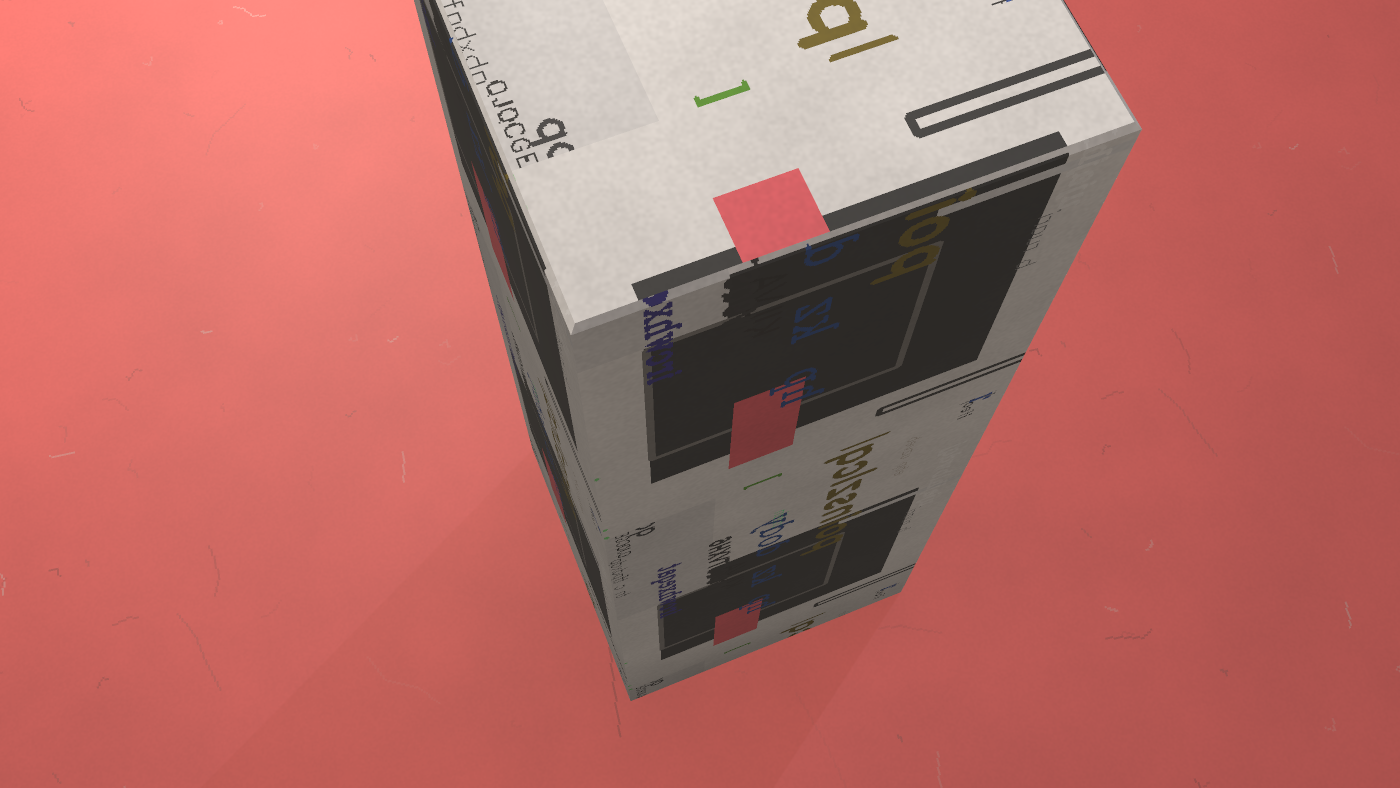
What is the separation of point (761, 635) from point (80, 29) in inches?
10.06

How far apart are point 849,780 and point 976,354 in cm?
15.4

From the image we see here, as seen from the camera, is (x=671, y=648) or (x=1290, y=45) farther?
(x=1290, y=45)

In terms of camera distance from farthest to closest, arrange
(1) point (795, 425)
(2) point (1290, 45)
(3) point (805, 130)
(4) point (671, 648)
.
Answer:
1. (2) point (1290, 45)
2. (4) point (671, 648)
3. (1) point (795, 425)
4. (3) point (805, 130)

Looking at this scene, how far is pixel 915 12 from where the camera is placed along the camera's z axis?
17.5 centimetres

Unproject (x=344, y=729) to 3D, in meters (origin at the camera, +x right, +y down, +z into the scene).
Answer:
(-0.082, 0.077, 0.344)

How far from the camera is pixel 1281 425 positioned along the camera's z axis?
1.231ft

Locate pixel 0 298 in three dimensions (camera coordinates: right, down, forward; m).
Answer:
(-0.180, -0.025, 0.385)

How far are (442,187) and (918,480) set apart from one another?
182 mm

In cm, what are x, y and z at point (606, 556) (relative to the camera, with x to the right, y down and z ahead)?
(-1.5, 2.6, 23.8)

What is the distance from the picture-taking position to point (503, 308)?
0.267 metres

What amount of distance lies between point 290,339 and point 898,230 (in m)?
0.248

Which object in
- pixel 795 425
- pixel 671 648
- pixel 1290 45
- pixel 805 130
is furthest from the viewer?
pixel 1290 45

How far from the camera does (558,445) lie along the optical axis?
25.6cm

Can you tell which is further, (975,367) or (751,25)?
(975,367)

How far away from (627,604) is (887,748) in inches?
4.09

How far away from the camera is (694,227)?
0.537ft

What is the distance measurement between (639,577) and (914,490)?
0.056 meters

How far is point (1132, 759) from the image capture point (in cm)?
34.3

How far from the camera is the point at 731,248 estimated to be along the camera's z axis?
0.534ft

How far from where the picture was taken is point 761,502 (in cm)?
24.4

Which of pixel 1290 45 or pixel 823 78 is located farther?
pixel 1290 45

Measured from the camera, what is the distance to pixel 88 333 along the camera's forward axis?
381mm
